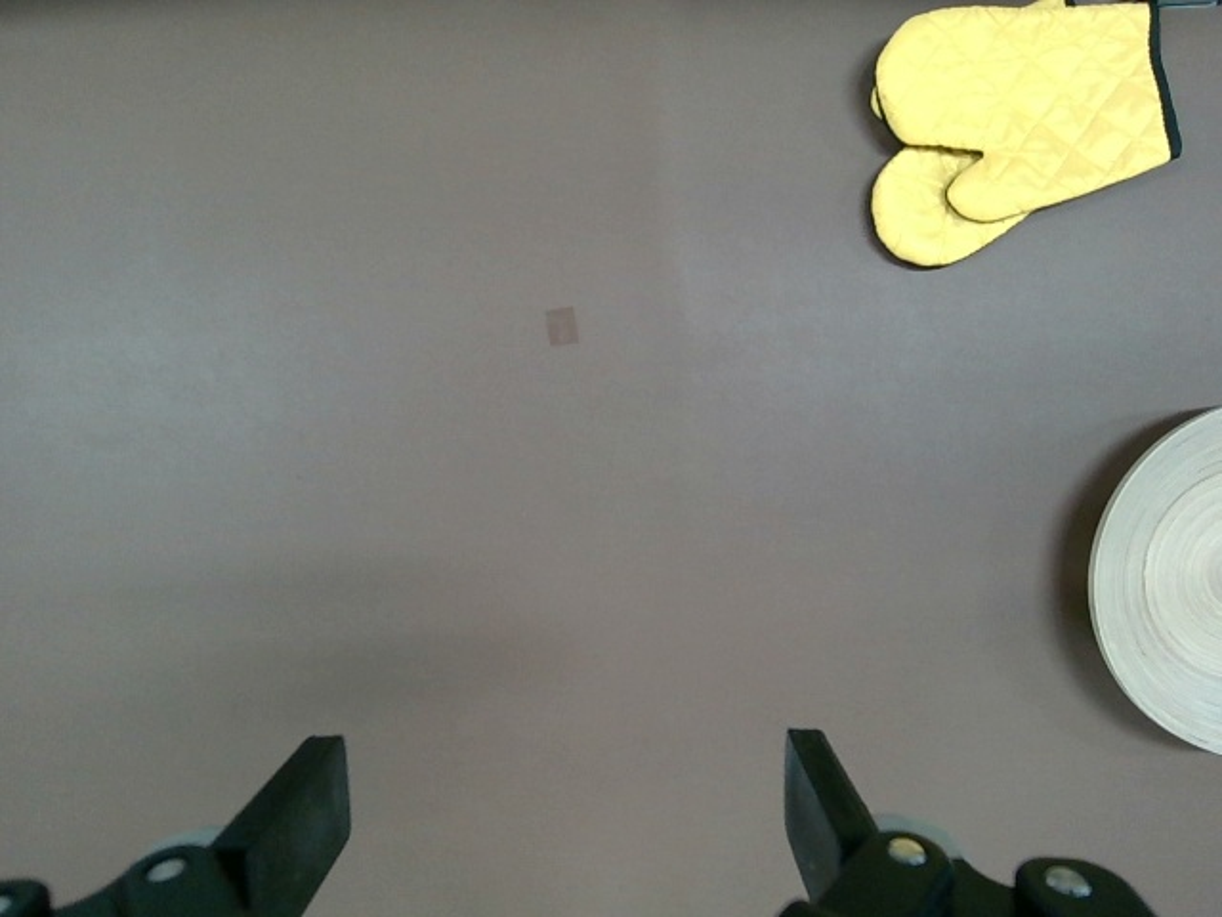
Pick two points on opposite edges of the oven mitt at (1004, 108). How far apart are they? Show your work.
Actual size ≈ 22.0 cm
Opposite edges: (893, 128), (1165, 80)
Apparent size = √((1165 - 893)² + (128 - 80)²) = 276 px
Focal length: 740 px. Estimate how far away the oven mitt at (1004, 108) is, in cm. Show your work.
Depth = focal length × actual size / apparent size = 740 × 22.0 / 276 = 59.0 cm
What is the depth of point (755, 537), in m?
0.62
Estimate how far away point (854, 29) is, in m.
0.60
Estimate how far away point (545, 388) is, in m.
0.61
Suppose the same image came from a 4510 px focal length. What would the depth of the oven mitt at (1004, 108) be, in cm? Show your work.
Depth = focal length × actual size / apparent size = 4510 × 22.0 / 276 = 359.5 cm
